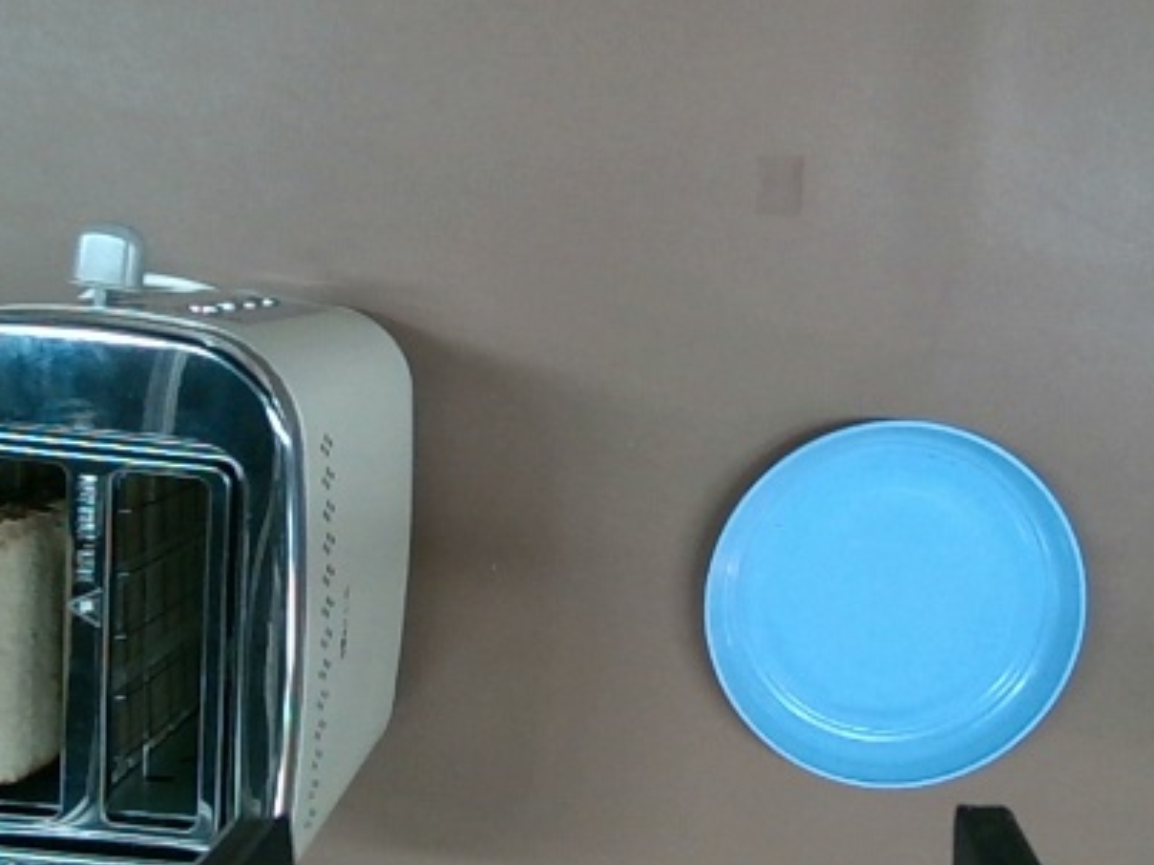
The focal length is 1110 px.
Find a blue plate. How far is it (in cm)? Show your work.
Position in the image: (894, 585)
Endpoints: (705, 604), (1083, 604)
Size in pixels = 1083 − 705 = 378 px
Real size ≈ 19.9 cm
Depth = focal length × real size / size in pixels = 1110 × 19.9 / 378 = 58.4 cm
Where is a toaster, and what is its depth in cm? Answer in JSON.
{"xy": [219, 433], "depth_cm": 40.0}
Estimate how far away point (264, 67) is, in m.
0.558
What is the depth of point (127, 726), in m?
0.430
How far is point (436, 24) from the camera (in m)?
0.555
